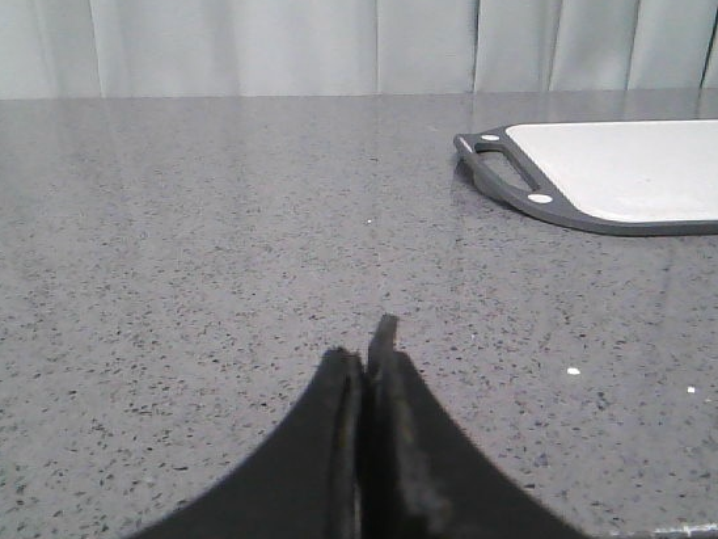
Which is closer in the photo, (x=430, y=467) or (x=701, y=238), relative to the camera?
(x=430, y=467)

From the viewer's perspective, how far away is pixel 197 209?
42.6 cm

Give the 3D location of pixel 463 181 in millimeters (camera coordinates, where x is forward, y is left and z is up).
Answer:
(469, -77, 65)

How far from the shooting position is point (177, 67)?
731mm

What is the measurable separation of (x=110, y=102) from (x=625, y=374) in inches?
25.21

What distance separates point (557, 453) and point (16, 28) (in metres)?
0.733

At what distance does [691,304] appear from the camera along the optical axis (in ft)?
0.999

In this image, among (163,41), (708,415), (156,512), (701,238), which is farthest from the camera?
(163,41)

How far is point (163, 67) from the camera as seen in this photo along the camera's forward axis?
2.395 ft

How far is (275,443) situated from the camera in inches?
3.38

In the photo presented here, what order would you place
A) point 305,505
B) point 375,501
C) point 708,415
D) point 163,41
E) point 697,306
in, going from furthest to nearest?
point 163,41
point 697,306
point 708,415
point 375,501
point 305,505

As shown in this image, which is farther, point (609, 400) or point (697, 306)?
point (697, 306)

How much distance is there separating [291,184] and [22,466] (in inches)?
11.30

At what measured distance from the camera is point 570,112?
66.3 centimetres

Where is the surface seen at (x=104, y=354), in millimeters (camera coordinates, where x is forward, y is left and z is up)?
(276, 107, -36)

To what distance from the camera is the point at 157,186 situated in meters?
0.467

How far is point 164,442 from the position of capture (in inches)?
8.94

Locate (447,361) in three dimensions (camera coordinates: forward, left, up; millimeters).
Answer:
(267, -37, -38)

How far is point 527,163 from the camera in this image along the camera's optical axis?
48.4 centimetres

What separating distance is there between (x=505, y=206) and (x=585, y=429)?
0.715 ft

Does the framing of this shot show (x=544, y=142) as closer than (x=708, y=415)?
No

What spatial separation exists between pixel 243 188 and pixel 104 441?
26.1 cm
